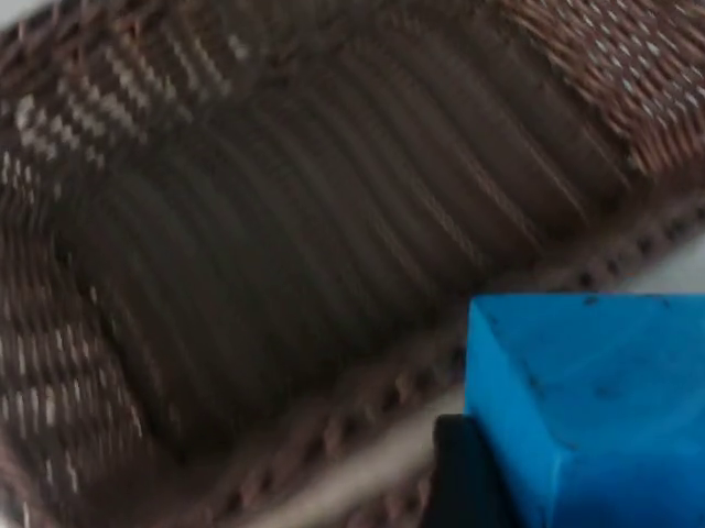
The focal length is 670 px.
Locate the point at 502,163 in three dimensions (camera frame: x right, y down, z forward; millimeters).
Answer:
(61, -48, 284)

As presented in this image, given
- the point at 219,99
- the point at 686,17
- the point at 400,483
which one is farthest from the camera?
the point at 219,99

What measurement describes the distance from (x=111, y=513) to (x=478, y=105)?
21.2 centimetres

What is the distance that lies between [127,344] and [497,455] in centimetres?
20.4

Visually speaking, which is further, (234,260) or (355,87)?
(355,87)

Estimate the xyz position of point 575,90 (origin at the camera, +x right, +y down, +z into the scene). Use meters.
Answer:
(0.094, -0.080, 0.292)

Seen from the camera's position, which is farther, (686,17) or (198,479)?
(686,17)

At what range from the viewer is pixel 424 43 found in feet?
0.998

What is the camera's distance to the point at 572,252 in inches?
9.59

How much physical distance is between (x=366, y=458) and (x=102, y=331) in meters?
0.129

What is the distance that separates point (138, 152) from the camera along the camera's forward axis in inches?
11.53

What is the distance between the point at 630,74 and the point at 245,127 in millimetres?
161

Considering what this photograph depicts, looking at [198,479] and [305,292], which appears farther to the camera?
[305,292]

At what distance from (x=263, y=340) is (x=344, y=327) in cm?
3.2

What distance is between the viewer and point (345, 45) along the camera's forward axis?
1.001ft

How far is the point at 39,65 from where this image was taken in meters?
0.254

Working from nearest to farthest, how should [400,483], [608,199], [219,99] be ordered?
[400,483] < [608,199] < [219,99]

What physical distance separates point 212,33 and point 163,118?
0.139ft

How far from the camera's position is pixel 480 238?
27.4 centimetres

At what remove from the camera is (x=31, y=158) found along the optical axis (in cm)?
27.6

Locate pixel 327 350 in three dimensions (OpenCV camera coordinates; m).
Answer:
(-0.011, 0.029, 0.262)

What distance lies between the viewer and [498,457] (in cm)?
9.6

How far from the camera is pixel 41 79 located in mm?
258
